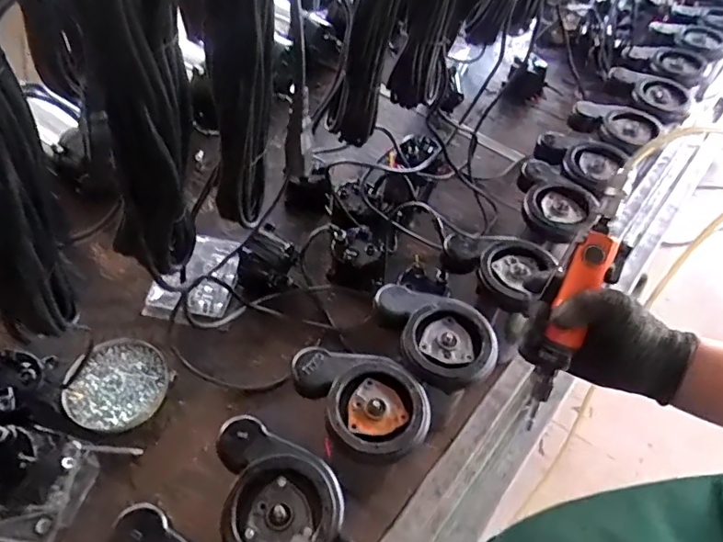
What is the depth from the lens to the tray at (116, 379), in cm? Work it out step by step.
Edge pixels: (63, 379), (172, 379)
Real size across the line of sight ≈ 16.1 cm
Apparent size = 172 − 63 = 109 px
Focal length ≈ 530 px
Distance from the camera = focal length × real size ÷ apparent size = 530 × 16.1 ÷ 109 = 78.3 cm
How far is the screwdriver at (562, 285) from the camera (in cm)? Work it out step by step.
Edge pixels: (625, 168), (527, 428)
Real size across the line of sight ≈ 27.7 cm
Apparent size = √((625 − 527)² + (428 − 168)²) = 278 px
Distance from the camera = focal length × real size ÷ apparent size = 530 × 27.7 ÷ 278 = 52.8 cm
